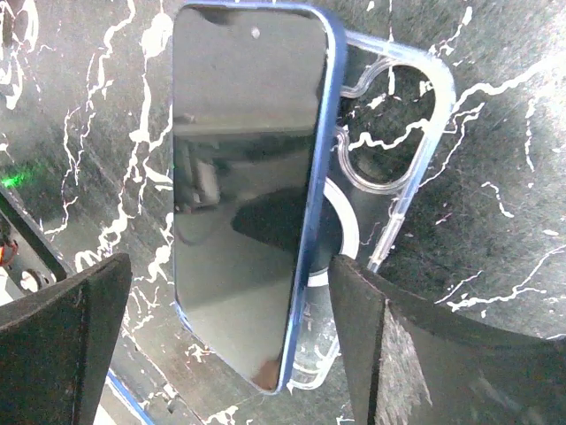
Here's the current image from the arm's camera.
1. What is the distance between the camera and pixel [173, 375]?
Estimated at 25.2 centimeters.
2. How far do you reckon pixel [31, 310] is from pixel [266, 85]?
Best guess: 8.7 centimeters.
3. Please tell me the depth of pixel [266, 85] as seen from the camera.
About 11.6 centimeters.
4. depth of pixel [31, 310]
I'd say 8.2 centimeters.
